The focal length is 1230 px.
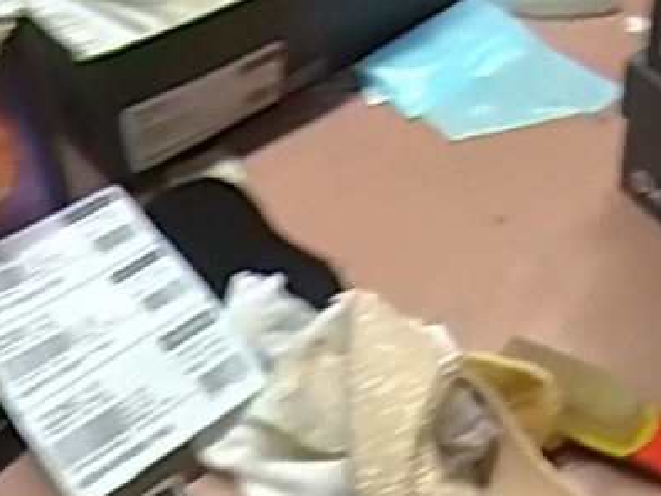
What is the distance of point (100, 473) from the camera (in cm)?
56.1

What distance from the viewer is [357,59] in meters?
0.745

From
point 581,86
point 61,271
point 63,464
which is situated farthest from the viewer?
point 581,86

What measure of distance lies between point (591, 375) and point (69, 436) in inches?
9.47

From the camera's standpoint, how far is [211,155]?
711mm

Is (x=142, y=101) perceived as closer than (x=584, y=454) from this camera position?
No

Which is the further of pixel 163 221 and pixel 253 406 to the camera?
pixel 163 221

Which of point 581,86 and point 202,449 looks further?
point 581,86

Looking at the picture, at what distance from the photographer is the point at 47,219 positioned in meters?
0.643

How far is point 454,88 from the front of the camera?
746 mm

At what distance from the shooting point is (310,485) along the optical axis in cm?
56.5

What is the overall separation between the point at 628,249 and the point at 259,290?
7.71 inches

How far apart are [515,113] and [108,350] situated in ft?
0.944

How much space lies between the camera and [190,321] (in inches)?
23.17

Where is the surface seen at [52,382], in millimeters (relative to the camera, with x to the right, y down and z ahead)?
(-126, 61, 577)

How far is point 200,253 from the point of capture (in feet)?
2.021

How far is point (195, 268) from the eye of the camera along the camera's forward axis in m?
0.608

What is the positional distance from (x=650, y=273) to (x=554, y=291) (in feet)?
0.173

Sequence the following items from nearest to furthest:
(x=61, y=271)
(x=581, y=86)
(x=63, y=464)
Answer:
(x=63, y=464), (x=61, y=271), (x=581, y=86)

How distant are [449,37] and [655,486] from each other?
1.072 ft

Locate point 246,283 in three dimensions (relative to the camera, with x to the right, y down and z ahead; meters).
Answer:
(-0.040, 0.017, 0.597)

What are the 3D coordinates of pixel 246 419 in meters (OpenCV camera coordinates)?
(-0.038, 0.078, 0.567)

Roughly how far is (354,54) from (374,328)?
0.240 m
